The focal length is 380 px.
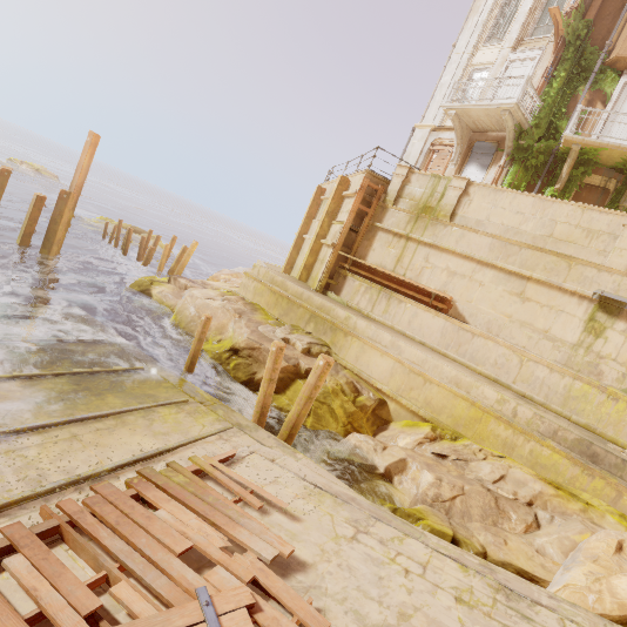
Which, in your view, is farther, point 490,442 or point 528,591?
point 490,442

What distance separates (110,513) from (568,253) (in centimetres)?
1210

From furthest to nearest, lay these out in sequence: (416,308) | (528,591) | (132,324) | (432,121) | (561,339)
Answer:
(432,121) > (132,324) > (416,308) > (561,339) > (528,591)

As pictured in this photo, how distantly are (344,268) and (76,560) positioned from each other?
39.9 ft

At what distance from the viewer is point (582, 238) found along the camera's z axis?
1028 centimetres

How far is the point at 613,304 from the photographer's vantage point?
939 cm

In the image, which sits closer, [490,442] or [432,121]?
[490,442]

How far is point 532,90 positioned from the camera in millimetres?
14753

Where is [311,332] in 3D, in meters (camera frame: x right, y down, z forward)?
(-0.02, 0.66, 12.95)

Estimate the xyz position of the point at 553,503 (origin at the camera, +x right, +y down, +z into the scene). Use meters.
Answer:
(4.91, 3.86, 7.45)

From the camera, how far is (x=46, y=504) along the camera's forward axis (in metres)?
4.71

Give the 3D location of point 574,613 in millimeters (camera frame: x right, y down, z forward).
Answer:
(3500, 4001, 4873)

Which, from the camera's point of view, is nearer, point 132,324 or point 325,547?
point 325,547

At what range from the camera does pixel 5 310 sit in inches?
388

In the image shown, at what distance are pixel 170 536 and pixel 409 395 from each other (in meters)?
7.48

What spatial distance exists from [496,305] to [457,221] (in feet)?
10.6

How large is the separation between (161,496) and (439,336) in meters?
9.44

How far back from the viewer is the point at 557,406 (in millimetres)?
9776

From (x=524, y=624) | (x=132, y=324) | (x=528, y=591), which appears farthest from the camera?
(x=132, y=324)

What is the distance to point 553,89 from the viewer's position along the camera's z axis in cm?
1523

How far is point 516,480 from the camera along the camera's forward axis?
307 inches

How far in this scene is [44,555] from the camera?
3.83m

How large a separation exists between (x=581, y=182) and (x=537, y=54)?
6.32m
